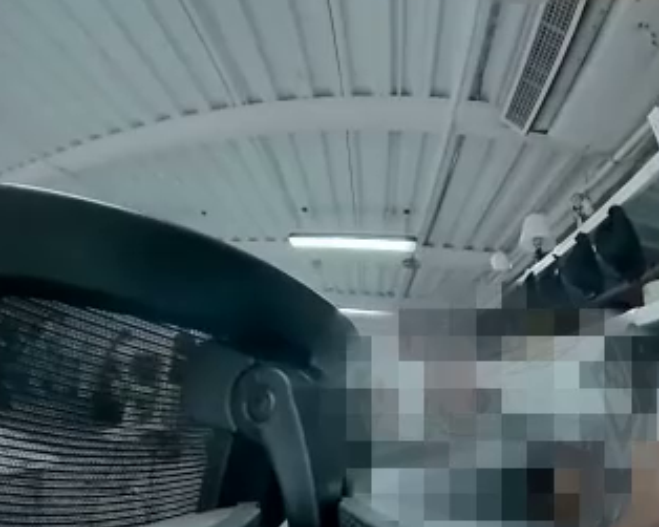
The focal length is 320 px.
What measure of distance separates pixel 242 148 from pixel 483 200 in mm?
2167

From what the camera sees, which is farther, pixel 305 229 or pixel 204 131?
pixel 305 229

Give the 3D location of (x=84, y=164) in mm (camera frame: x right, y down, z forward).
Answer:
(-2105, -986, 2360)

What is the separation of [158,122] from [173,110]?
0.555 ft

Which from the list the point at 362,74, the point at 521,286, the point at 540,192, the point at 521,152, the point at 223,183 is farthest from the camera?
the point at 223,183

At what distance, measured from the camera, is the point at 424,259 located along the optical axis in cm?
390.6

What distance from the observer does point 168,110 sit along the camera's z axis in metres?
2.154

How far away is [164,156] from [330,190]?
1536 mm

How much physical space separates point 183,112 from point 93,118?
2.627 ft

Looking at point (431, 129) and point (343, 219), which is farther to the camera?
point (343, 219)

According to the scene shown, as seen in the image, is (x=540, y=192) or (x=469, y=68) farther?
(x=540, y=192)

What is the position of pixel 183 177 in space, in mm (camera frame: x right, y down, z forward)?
(-1388, -886, 2926)

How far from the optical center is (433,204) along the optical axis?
9.895ft

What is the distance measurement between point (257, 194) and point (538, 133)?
2.404 meters

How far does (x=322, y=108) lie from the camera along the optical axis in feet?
6.601

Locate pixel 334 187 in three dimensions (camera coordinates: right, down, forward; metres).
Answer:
(0.053, -0.701, 2.982)

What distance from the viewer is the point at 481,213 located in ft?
10.060

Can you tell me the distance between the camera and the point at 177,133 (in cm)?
216.3

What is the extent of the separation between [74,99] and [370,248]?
2790mm

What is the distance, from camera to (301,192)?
3.079 metres

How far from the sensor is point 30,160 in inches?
97.42

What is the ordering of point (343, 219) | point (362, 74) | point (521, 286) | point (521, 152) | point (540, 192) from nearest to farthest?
1. point (521, 286)
2. point (362, 74)
3. point (521, 152)
4. point (540, 192)
5. point (343, 219)

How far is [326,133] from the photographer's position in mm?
2388
